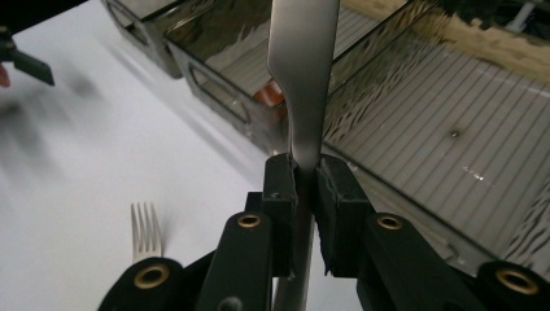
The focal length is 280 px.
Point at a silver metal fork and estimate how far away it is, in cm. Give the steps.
Pixel: (145, 230)
Endpoints: (133, 233), (159, 231)
Size in pixels = sqrt((159 - 133)^2 + (233 - 231)^2) = 26 px
Physical size: about 2.3 cm
Depth = focal length * physical size / size in pixels = 280 * 2.3 / 26 = 24.8 cm
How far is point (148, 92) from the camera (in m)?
0.337
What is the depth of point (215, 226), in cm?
23.4
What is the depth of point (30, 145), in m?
0.312
